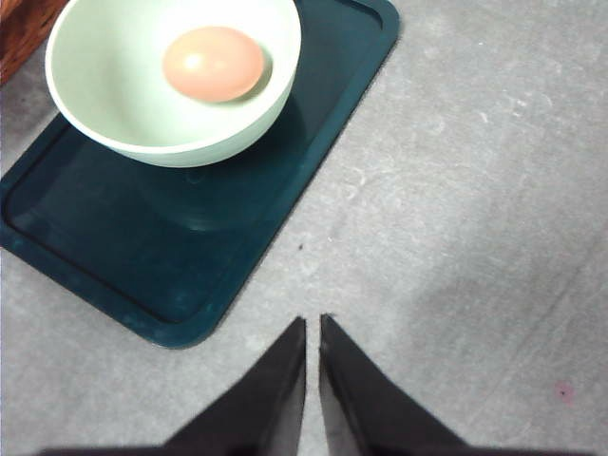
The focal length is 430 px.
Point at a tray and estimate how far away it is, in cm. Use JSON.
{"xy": [155, 244], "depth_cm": 25.2}
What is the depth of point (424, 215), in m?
0.26
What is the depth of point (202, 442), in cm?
6.8
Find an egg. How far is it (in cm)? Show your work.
Pixel: (214, 64)
Opposite edges: (163, 64), (263, 64)
Size in pixels = 263 - 163 = 100 px
Actual size: about 5.8 cm
Distance from the camera = focal length * actual size / size in pixels = 430 * 5.8 / 100 = 24.9 cm
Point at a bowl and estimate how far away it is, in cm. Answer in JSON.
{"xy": [108, 85], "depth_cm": 26.0}
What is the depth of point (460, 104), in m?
0.28
